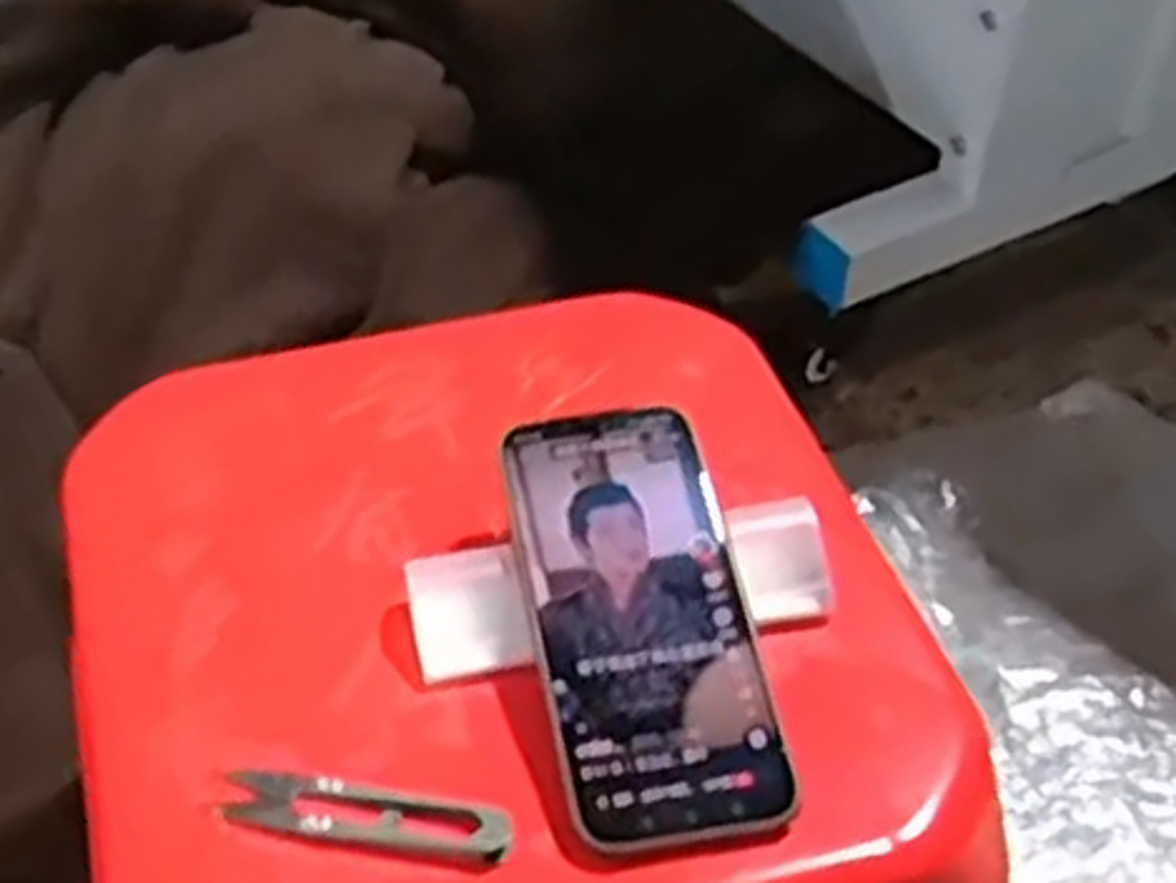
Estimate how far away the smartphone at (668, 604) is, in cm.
54.0
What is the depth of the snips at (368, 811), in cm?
50.7
